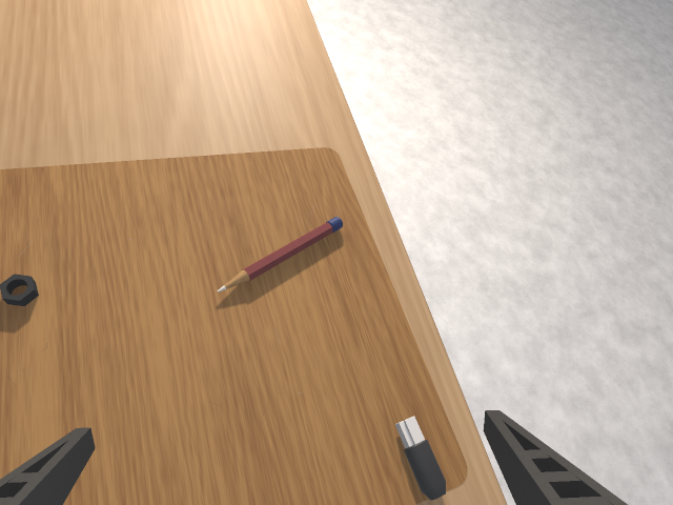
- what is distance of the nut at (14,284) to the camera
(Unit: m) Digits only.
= 0.259
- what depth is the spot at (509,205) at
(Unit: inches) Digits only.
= 57.4
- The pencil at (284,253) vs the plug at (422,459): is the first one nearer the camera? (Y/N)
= N.
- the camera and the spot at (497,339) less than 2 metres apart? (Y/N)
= Y.
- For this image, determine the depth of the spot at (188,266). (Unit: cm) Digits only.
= 29.7
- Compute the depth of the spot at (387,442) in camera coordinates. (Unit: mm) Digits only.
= 271
